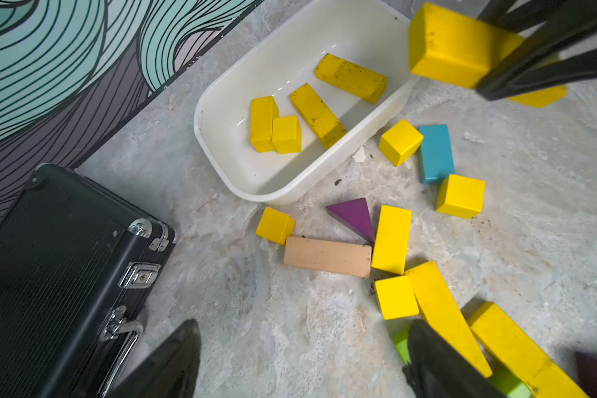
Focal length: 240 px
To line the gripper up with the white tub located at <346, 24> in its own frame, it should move 2.2 inches right and 5.1 inches up.
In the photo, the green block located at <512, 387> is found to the right of the gripper.
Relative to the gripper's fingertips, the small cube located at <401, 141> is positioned 4.0 inches right, 0.8 inches up and 7.2 inches forward.
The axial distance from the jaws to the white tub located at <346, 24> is 12.1 inches.
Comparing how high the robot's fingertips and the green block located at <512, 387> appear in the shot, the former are higher.
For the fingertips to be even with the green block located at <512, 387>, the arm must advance 1.4 inches.
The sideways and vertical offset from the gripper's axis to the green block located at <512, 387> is 6.2 inches right and 4.5 inches down.
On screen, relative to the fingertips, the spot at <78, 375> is lower.
